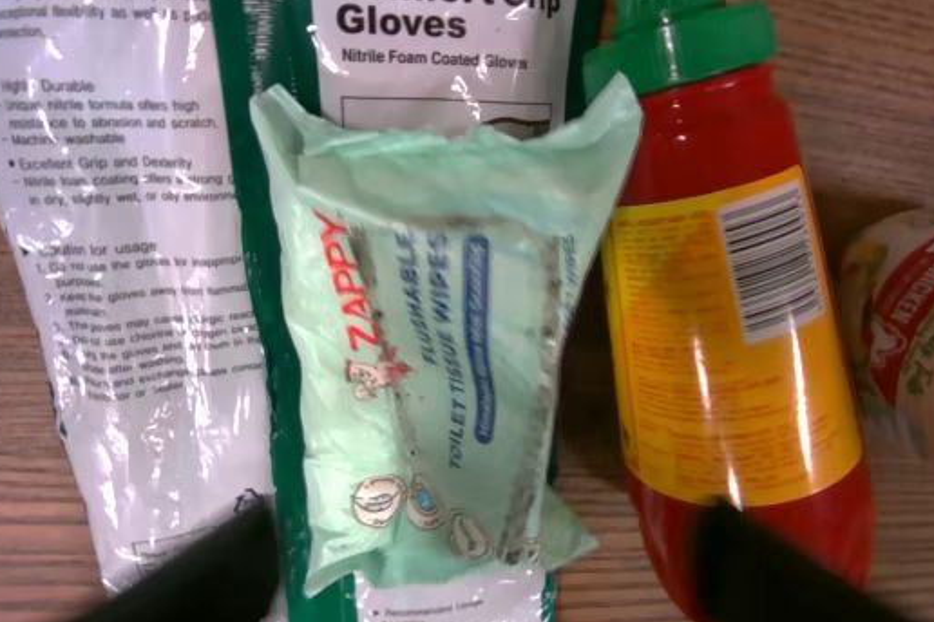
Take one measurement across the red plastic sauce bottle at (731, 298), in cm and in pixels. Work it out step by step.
Real span ≈ 4.8 cm
Edges: (610, 324), (826, 279)
Span in the image = √((826 − 610)² + (324 − 279)²) = 221 px
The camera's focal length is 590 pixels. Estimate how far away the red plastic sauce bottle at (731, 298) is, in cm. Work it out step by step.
Depth = focal length × real span ÷ span in the image = 590 × 4.8 ÷ 221 = 12.8 cm
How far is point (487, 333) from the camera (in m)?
0.114
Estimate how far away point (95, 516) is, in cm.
15.4
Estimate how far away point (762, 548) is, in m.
0.073
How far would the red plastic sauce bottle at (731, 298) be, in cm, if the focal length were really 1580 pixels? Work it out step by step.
Depth = focal length × real span ÷ span in the image = 1580 × 4.8 ÷ 221 = 34.3 cm
